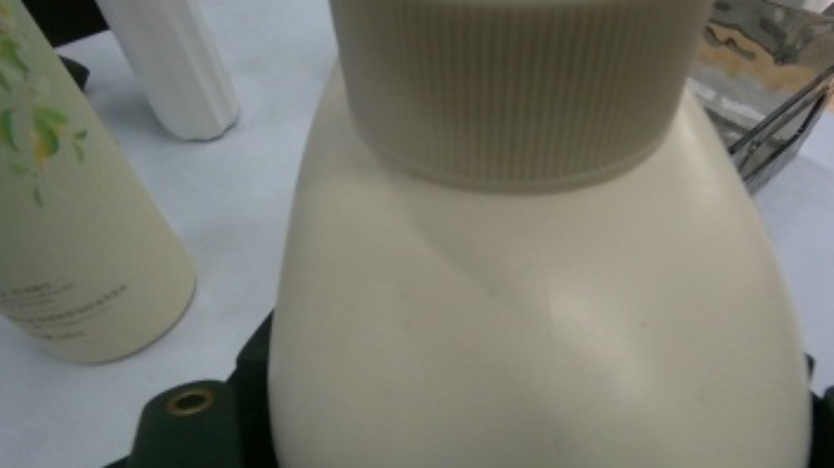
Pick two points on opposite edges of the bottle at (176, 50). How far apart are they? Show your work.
Physical size ≈ 5.2 cm
Edges: (135, 72), (209, 34)
Size in pixels = √((209 - 135)² + (72 - 34)²) = 83 px
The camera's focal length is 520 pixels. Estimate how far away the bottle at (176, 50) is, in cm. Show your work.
Depth = focal length · physical size / size in pixels = 520 · 5.2 / 83 = 32.6 cm
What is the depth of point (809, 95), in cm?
23.9
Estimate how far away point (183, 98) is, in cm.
33.4
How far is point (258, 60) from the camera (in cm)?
42.5
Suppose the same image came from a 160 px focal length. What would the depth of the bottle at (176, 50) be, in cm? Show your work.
Depth = focal length · physical size / size in pixels = 160 · 5.2 / 83 = 10.0 cm
